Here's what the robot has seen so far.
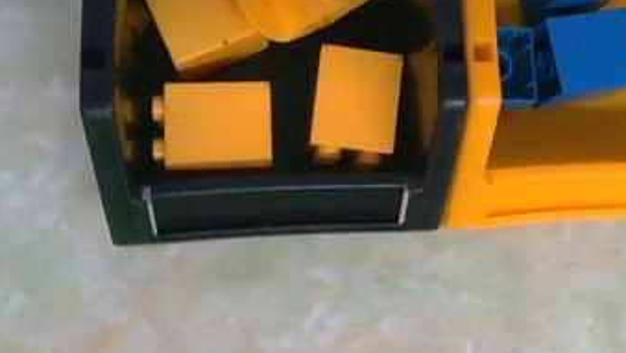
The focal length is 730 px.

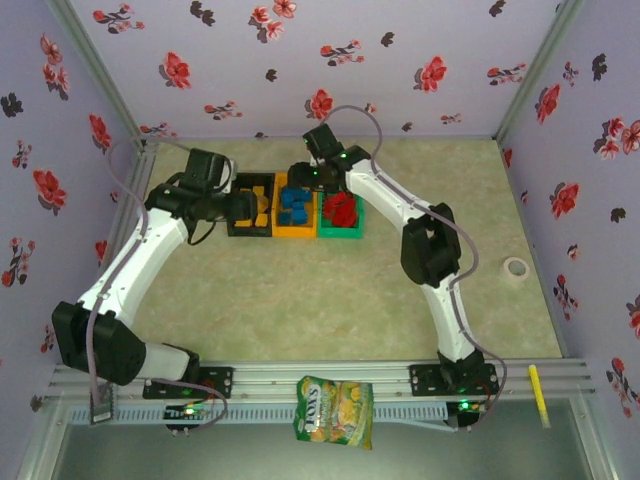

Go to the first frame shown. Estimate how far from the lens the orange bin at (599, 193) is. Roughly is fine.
28 centimeters
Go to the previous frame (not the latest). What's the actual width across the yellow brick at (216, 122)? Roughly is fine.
4 centimeters
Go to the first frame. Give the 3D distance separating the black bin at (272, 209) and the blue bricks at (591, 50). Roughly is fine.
14 centimeters
